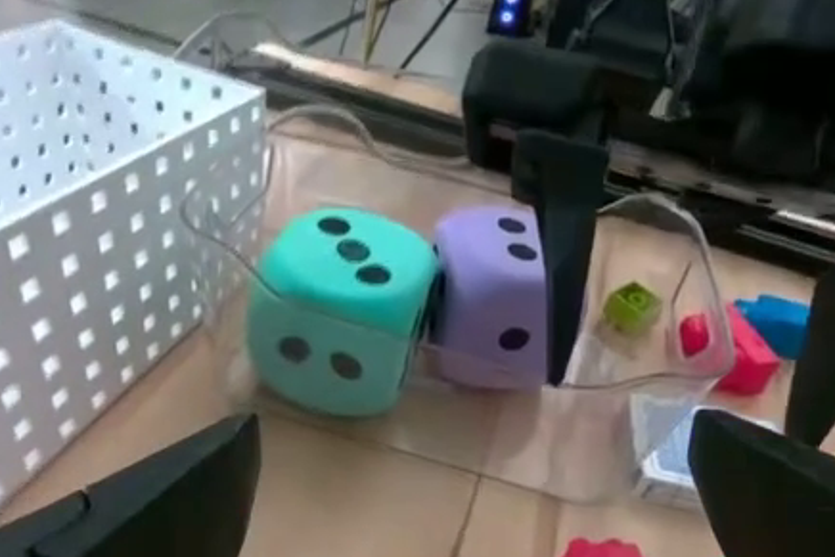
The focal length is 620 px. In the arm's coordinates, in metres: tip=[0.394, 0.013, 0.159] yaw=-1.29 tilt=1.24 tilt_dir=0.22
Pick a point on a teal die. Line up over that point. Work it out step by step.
Teal die: at (339, 311)
Going straight down, the gripper lands: below the picture
Error right in the picture: about -0.031 m
Error up in the picture: about 0.155 m
Picture right, in the arm's axes = (cos(yaw), sin(yaw)) = (cos(-1.29), sin(-1.29)) = (0.277, -0.961)
Picture up, in the arm's axes = (-sin(yaw), cos(yaw)) = (0.961, 0.277)
Move = error right * picture right + error up * picture up = -0.031 * (0.277, -0.961) + 0.155 * (0.961, 0.277) = (0.140, 0.073) m
Target = tip + move = (0.394, 0.013) + (0.140, 0.073) = (0.534, 0.086) m
Length of the move = sqrt(0.140^2 + 0.073^2) = 0.158 m
Lined up before the move (within 0.02 m)? 0.158 >= 0.02, so no
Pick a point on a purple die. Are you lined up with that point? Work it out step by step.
Purple die: at (495, 293)
Going straight down, the gripper lands: below the picture
Error right in the picture: about 0.045 m
Error up in the picture: about 0.190 m
Picture right, in the arm's axes = (cos(yaw), sin(yaw)) = (cos(-1.29), sin(-1.29)) = (0.277, -0.961)
Picture up, in the arm's axes = (-sin(yaw), cos(yaw)) = (0.961, 0.277)
Move = error right * picture right + error up * picture up = 0.045 * (0.277, -0.961) + 0.190 * (0.961, 0.277) = (0.195, 0.009) m
Target = tip + move = (0.394, 0.013) + (0.195, 0.009) = (0.589, 0.022) m
Length of the move = sqrt(0.195^2 + 0.009^2) = 0.195 m
Lined up (within 0.02 m)? 0.195 >= 0.02, so no
